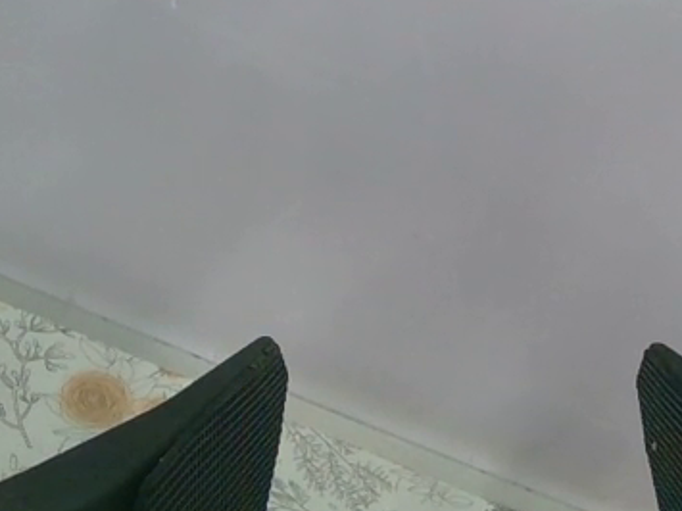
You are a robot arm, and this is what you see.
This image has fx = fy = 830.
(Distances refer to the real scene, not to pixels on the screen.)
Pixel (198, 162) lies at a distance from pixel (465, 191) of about 148 millimetres.
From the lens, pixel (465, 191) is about 446 millimetres away.
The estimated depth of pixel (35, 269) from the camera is 561 millimetres.
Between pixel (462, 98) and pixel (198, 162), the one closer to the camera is pixel (462, 98).
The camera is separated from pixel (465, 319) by 513 millimetres.
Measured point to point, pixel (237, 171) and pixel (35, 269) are 171 millimetres apart.
